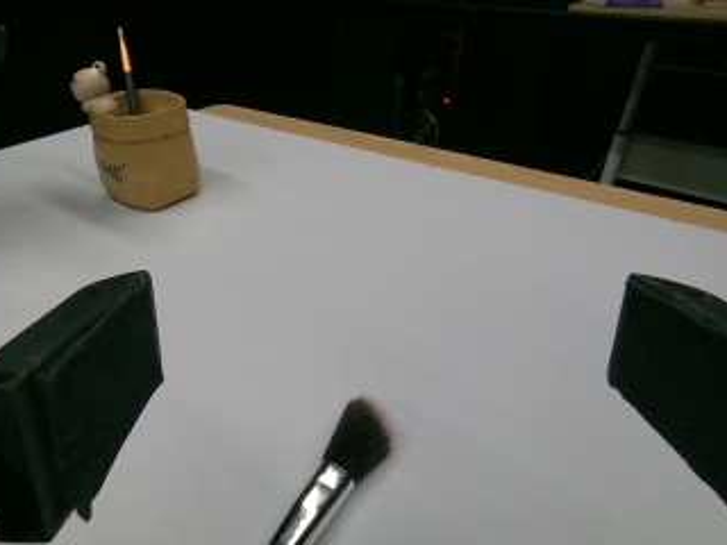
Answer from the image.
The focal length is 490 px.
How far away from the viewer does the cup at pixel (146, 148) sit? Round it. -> 36 cm
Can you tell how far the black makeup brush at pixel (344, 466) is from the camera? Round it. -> 19 cm
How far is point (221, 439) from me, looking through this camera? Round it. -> 21 cm
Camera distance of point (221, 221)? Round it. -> 37 cm
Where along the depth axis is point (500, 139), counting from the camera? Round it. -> 173 cm
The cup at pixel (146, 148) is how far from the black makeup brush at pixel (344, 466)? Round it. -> 29 cm
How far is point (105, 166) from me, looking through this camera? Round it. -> 38 cm
